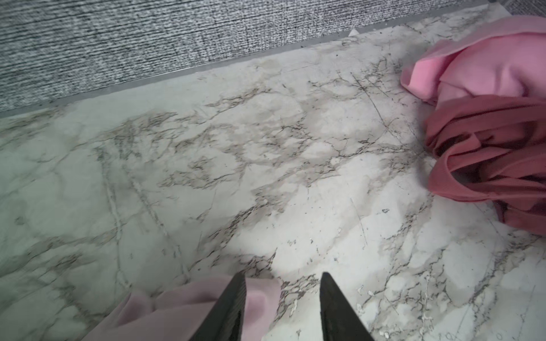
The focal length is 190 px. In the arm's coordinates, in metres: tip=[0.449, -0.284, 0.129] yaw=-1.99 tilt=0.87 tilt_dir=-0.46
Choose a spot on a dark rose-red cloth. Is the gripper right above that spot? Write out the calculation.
Dark rose-red cloth: pixel (486, 133)
Where the gripper would land: (273, 272)
Gap right in the image ≈ 0.243 m
Gap up in the image ≈ 0.137 m
Image right, in the arm's axes = (cos(yaw), sin(yaw)) = (cos(-1.99), sin(-1.99)) = (-0.407, -0.913)
Image up, in the arm's axes = (-sin(yaw), cos(yaw)) = (0.913, -0.407)
Move = gap right × image right + gap up × image up = 0.243 × (-0.407, -0.913) + 0.137 × (0.913, -0.407) = (0.026, -0.278) m
Goal = tip + move = (0.449, -0.284) + (0.026, -0.278) = (0.475, -0.562) m
Length of the move = √(0.026² + (-0.278)²) = 0.279 m
Lined up (within 0.02 m)? 0.279 ≥ 0.02, so no
